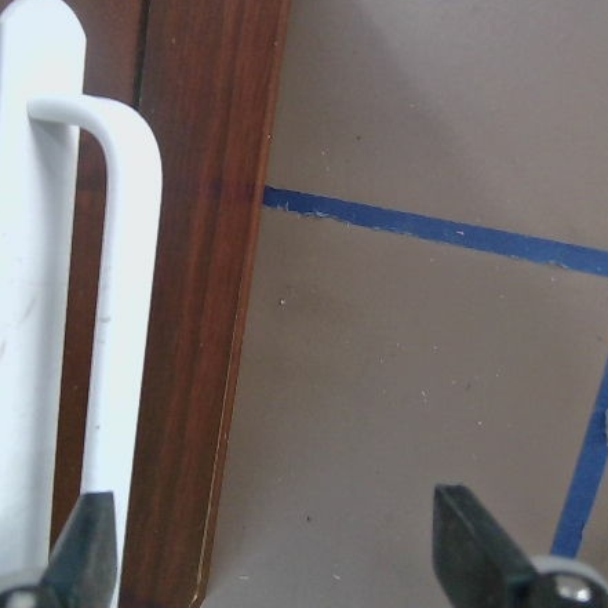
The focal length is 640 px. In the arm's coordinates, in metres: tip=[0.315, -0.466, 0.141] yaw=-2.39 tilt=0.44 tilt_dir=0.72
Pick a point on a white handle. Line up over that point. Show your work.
White handle: at (42, 105)
Going straight down, the gripper lands at: (387, 377)
Error right in the picture ≈ -0.044 m
Error up in the picture ≈ 0.099 m
Picture right, in the arm's axes = (cos(yaw), sin(yaw)) = (cos(-2.39), sin(-2.39)) = (-0.731, -0.683)
Picture up, in the arm's axes = (-sin(yaw), cos(yaw)) = (0.683, -0.731)
Move = error right × picture right + error up × picture up = -0.044 × (-0.731, -0.683) + 0.099 × (0.683, -0.731) = (0.100, -0.042) m
Target = tip + move = (0.315, -0.466) + (0.100, -0.042) = (0.415, -0.508) m
Length of the move = √(0.100² + (-0.042)²) = 0.108 m
Lined up before the move (within 0.02 m)? 0.108 ≥ 0.02, so no
